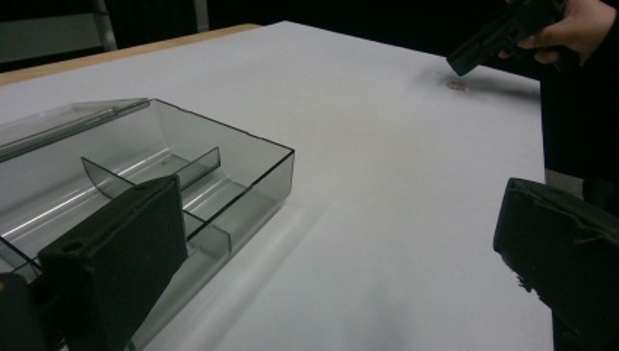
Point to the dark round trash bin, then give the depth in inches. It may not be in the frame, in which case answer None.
None

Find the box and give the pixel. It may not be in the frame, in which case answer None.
(215, 199)

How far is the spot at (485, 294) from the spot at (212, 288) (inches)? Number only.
6

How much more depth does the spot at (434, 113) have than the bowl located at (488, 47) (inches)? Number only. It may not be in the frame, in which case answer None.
None

